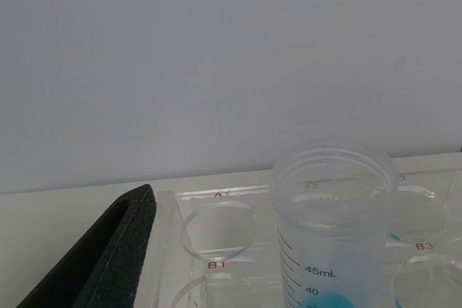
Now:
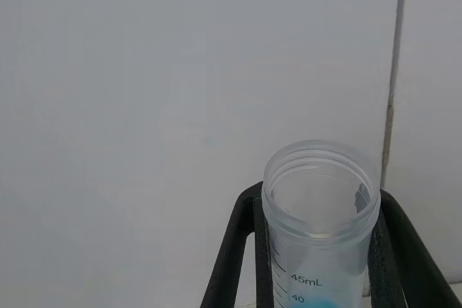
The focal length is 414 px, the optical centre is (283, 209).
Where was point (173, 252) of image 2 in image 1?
[193, 51]
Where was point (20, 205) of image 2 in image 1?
out of view
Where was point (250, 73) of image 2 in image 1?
out of view
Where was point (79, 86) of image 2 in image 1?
out of view
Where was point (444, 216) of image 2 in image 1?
out of view
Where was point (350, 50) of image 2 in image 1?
out of view
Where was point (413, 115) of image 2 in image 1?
out of view
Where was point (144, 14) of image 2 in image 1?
out of view
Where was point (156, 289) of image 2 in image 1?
[169, 120]
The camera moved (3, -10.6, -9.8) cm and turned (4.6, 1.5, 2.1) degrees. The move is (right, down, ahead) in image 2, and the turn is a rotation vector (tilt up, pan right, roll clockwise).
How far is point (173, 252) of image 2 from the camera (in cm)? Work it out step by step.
In image 1: (193, 51)
Lens distortion: small
With the camera's turn undone = (193, 51) rotated by (-4.6, -1.5, -2.1) degrees = (179, 91)
Shift in y = 91 - 252 = -161 px
Pixels from centre = 91 - 209 = -118 px
Depth = (focal length * move down - pixels from centre * move ahead) / shift = (414 * (-10.6) - (-118) * (-9.8)) / (-161) = (-4388.4 - 1156.4) / (-161) = -5544.8 / (-161) = 34.4 cm
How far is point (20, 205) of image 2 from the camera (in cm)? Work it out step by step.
In image 1: out of view, so can't triangulate
Depth: about 29.6 cm
